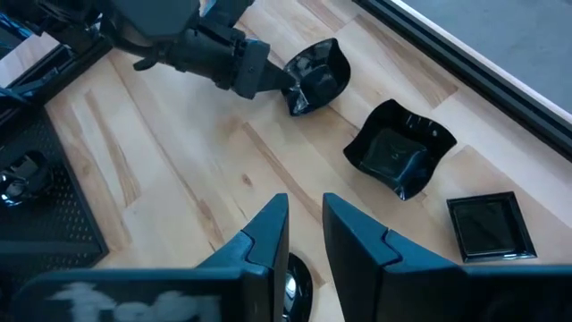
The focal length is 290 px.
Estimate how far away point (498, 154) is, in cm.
31.1
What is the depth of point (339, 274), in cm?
9.0
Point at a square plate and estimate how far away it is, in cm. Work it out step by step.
Location: (493, 237)
Edges: (487, 195), (495, 259)
Size in the image = sqrt((495 - 487)^2 + (259 - 195)^2) = 64 px
Physical size ≈ 6.2 cm
Depth = focal length * physical size / size in the image = 290 * 6.2 / 64 = 28.1 cm
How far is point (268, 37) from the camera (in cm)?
43.9
